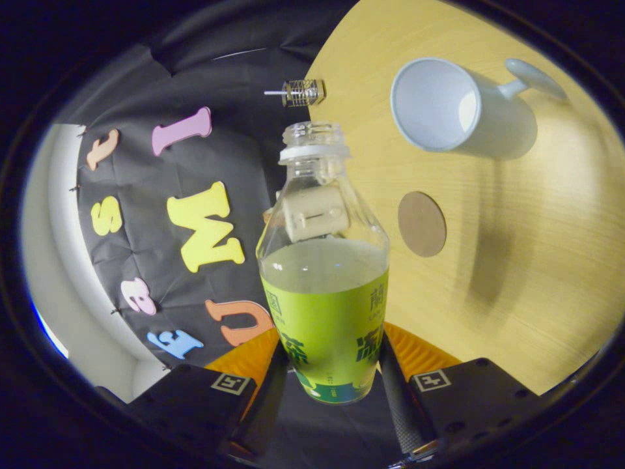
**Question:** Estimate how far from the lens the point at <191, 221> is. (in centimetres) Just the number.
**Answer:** 68.1

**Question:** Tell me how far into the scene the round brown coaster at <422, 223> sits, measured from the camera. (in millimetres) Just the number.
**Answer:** 293

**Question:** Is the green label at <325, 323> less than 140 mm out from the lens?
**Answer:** yes

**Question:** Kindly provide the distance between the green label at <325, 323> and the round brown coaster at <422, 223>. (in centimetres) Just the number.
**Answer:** 27.5

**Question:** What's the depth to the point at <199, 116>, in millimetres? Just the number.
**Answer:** 573

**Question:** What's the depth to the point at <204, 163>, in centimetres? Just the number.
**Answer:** 63.6

